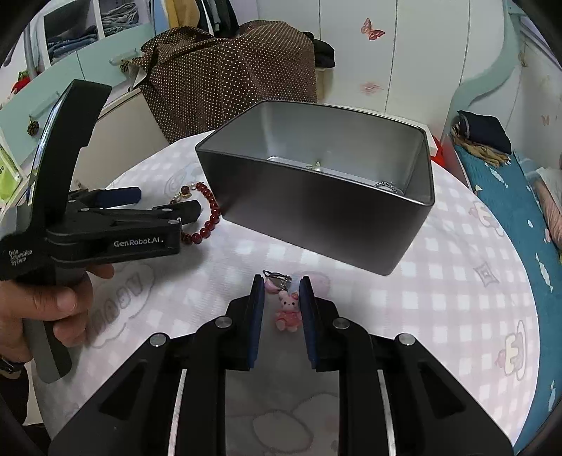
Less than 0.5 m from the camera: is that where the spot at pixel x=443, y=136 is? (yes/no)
no
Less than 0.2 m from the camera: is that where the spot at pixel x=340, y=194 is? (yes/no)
yes
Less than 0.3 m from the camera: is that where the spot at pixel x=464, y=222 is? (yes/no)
yes
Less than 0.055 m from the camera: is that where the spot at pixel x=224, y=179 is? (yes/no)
no
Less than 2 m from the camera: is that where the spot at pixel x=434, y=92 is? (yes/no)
yes
